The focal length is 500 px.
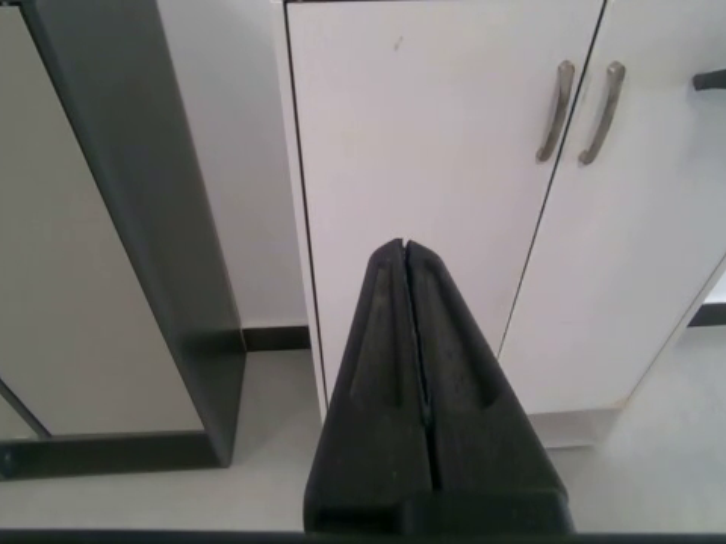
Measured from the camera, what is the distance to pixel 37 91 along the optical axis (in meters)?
0.392

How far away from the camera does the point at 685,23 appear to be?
390mm

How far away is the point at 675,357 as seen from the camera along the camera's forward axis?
1.033 meters

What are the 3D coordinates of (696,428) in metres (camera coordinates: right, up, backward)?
(0.629, -0.296, -0.934)

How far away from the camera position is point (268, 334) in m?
1.058

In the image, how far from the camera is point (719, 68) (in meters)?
0.419

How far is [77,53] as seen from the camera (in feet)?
1.375

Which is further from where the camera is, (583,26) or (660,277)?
(660,277)

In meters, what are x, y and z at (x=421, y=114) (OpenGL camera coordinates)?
(0.049, 0.134, -0.425)

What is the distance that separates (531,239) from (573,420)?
0.506 m

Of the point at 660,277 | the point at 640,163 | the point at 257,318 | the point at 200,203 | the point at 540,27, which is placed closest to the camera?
the point at 540,27

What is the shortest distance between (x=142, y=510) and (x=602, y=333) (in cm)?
78.1

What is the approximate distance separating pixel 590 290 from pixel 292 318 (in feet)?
1.962

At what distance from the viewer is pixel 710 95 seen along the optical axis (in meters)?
0.435

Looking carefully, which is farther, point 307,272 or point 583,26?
point 307,272

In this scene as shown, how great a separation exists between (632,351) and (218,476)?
70.7 cm

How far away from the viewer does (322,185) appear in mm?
464

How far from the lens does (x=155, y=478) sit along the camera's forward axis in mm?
877

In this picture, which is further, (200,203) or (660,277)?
(200,203)

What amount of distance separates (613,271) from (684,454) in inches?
21.59

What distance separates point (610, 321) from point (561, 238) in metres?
0.183

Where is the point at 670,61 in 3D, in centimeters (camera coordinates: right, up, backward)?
(25.3, 17.4, -41.1)

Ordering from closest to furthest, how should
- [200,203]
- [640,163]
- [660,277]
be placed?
[640,163]
[660,277]
[200,203]
